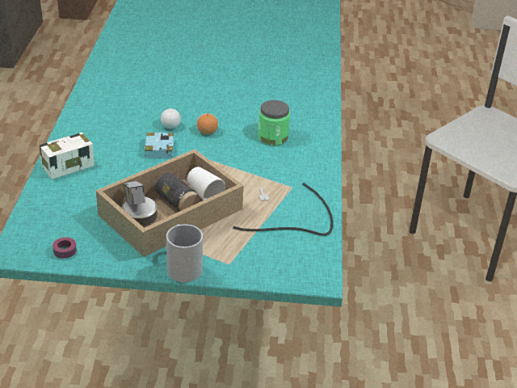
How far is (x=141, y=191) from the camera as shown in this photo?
6.737 feet

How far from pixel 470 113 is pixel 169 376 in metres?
1.587

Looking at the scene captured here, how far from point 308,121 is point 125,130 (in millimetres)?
531

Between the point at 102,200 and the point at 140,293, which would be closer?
the point at 102,200

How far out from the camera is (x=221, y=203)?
2.095 metres

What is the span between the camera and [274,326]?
3076 mm

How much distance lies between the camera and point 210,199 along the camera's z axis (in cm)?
206.7

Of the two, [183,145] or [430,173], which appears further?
[430,173]

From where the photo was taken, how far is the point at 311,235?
6.866 ft

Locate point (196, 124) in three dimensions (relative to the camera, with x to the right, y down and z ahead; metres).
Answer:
(-0.178, -0.199, 2.471)

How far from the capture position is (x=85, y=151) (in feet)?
7.358

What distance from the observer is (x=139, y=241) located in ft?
6.522

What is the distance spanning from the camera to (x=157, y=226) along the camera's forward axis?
1981 millimetres

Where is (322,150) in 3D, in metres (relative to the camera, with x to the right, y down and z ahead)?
(0.180, -0.121, 2.394)

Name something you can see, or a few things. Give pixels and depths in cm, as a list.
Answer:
- jar (274, 122): 235.2 cm
- cup (205, 183): 209.6 cm

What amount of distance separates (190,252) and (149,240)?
142 mm

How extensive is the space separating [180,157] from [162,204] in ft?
0.440

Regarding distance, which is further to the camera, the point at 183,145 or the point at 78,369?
the point at 78,369
